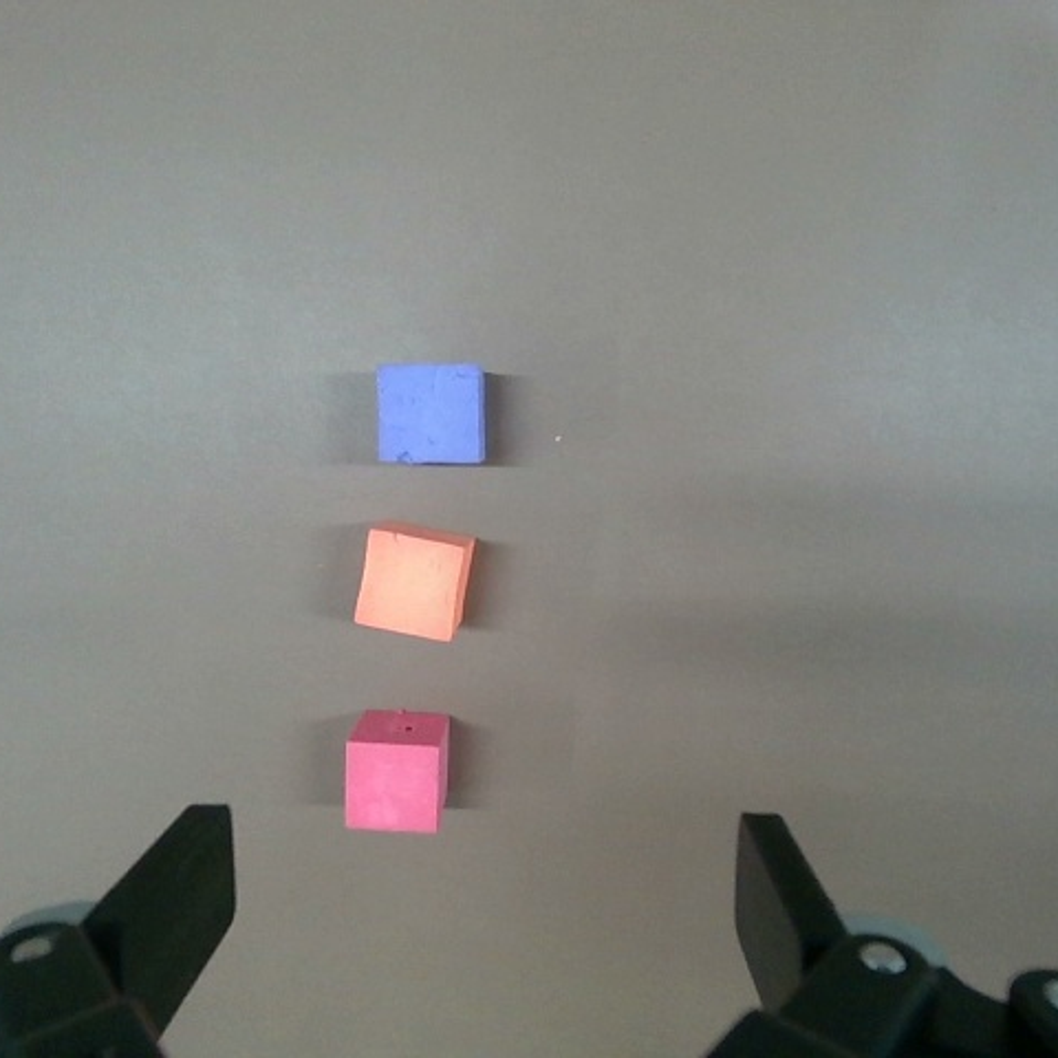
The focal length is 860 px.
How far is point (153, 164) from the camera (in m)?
0.547
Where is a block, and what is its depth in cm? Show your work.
Location: (428, 402)
Edge pixels: (380, 414), (483, 414)
Size in the image = 483 - 380 = 103 px
Real size ≈ 6.2 cm
Distance from the camera = focal length · real size / size in the image = 860 · 6.2 / 103 = 51.8 cm
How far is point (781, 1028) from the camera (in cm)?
8.6
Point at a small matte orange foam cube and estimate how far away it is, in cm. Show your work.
Location: (417, 567)
Edge pixels: (405, 632), (423, 528)
Size in the image = √((423 - 405)² + (632 - 528)²) = 106 px
Real size ≈ 6.6 cm
Distance from the camera = focal length · real size / size in the image = 860 · 6.6 / 106 = 53.5 cm
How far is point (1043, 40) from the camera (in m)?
0.540
